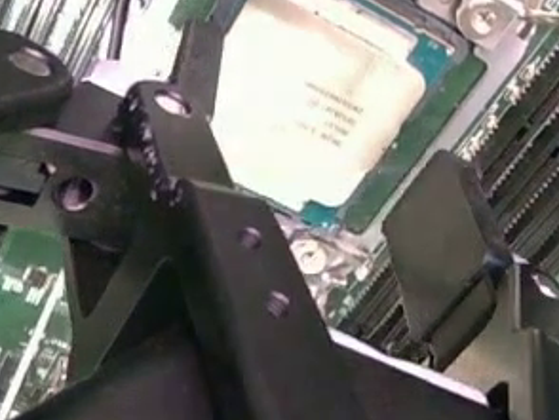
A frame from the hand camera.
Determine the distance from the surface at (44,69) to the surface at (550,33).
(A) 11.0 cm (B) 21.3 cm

(A)

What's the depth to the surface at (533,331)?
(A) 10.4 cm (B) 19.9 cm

(A)

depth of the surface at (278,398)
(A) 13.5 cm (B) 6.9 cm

(B)

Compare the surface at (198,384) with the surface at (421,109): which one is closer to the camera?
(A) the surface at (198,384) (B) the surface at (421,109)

(A)

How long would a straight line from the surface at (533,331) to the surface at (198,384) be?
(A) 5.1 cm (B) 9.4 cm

(A)

